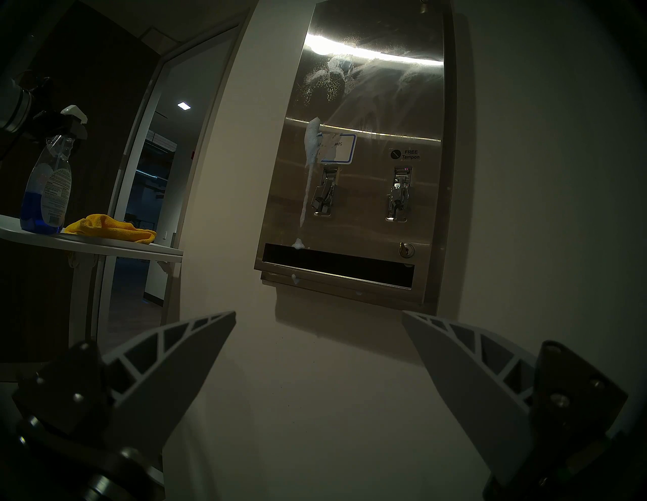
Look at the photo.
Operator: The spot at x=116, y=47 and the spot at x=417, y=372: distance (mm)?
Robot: About 2339 mm, straight-line.
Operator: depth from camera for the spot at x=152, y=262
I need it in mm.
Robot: The camera is 3830 mm from the spot at x=152, y=262.
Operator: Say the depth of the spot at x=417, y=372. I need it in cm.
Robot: 36.9 cm, roughly.
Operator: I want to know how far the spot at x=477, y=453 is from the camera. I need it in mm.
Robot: That's 305 mm.
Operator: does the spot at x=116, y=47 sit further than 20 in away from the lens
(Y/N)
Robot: Y.
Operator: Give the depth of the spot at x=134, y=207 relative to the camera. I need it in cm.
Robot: 365.0 cm or so.
